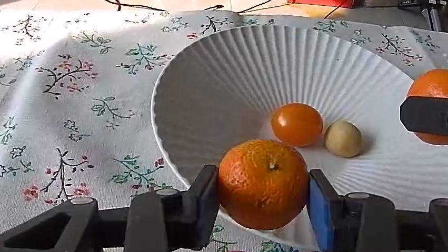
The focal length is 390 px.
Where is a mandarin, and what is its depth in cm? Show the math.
Pixel: (262, 183)
Opposite edges: (262, 139), (262, 230)
Span in pixels = 230 − 139 = 91 px
Real span ≈ 3.3 cm
Distance = focal length × real span ÷ span in pixels = 390 × 3.3 ÷ 91 = 14.1 cm
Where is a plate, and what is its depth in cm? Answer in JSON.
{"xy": [221, 69], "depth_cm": 28.6}
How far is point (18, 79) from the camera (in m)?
0.280
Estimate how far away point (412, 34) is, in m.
0.430
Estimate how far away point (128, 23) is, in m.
0.368
